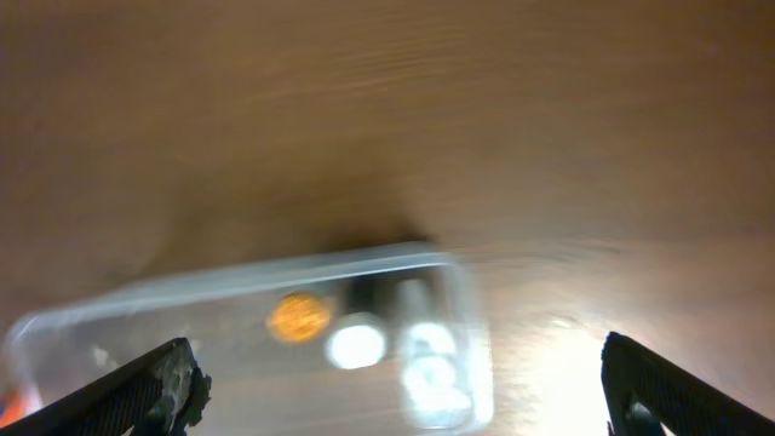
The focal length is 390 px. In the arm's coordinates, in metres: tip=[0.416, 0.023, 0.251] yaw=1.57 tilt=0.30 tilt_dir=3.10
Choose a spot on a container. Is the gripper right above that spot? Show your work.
Container: pixel (394, 294)
Going straight down, the gripper lands at: (382, 217)
Error right in the picture ~ 0.011 m
Error up in the picture ~ -0.072 m
Picture right, in the arm's axes = (cos(yaw), sin(yaw)) = (cos(1.57), sin(1.57)) = (0.001, 1.000)
Picture up, in the arm's axes = (-sin(yaw), cos(yaw)) = (-1.000, 0.001)
Move = error right * picture right + error up * picture up = 0.011 * (0.001, 1.000) + (-0.072) * (-1.000, 0.001) = (0.072, 0.011) m
New position = tip + move = (0.416, 0.023) + (0.072, 0.011) = (0.488, 0.034) m
Distance to move = sqrt(0.072**2 + 0.011**2) = 0.073 m
Lined up (within 0.02 m)? 0.073 >= 0.02, so no
